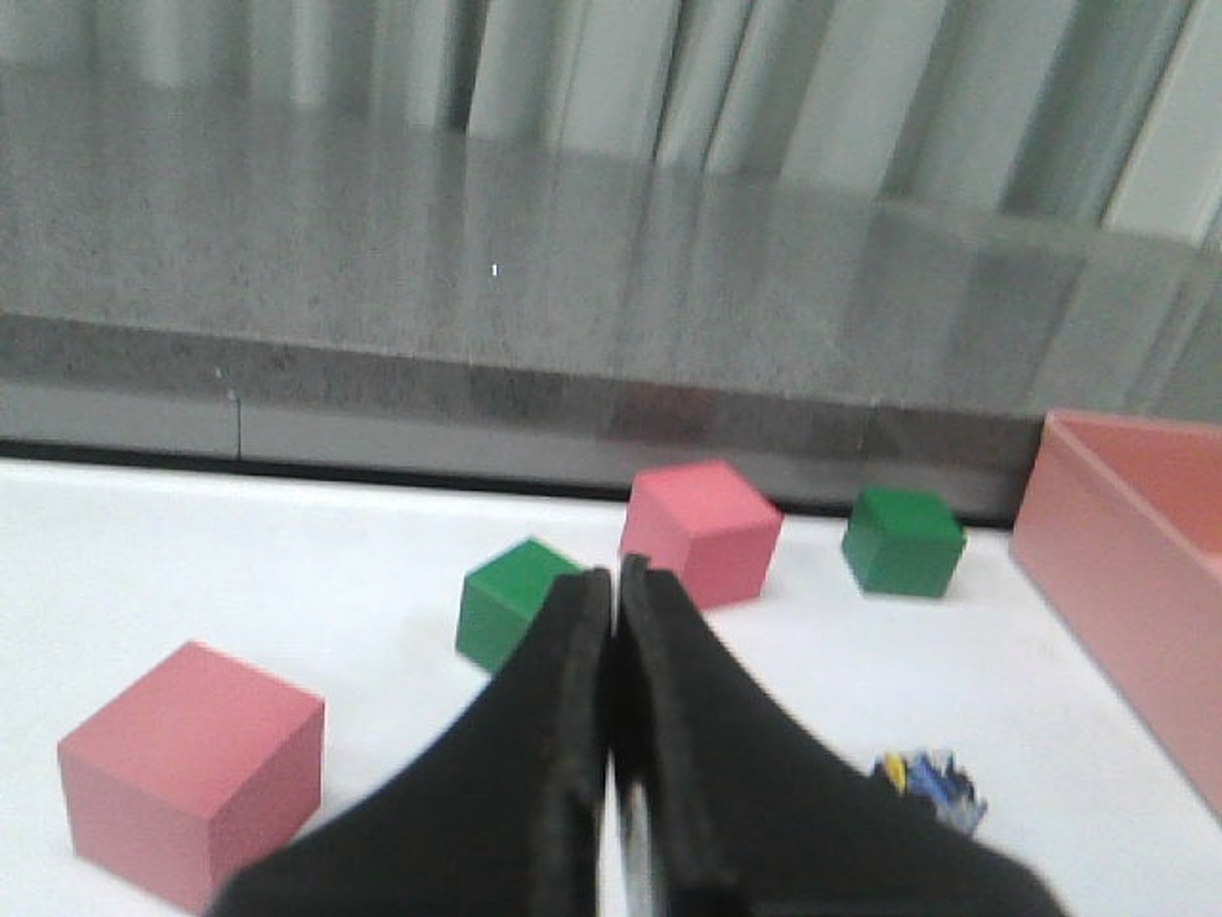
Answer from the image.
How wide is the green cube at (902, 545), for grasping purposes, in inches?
2.7 in
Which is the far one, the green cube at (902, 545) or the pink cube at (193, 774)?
The green cube
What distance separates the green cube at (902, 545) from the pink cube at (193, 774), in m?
0.380 m
